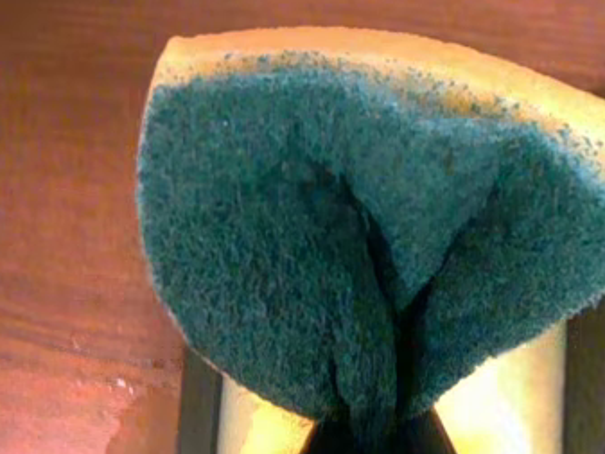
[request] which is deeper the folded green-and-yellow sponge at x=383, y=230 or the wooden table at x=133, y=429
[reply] wooden table
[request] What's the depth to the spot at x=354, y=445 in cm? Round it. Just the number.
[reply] 7
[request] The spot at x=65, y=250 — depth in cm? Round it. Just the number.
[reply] 34
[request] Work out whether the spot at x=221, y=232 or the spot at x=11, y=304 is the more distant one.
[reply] spot at x=11, y=304
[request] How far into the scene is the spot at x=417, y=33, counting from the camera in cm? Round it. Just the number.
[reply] 31
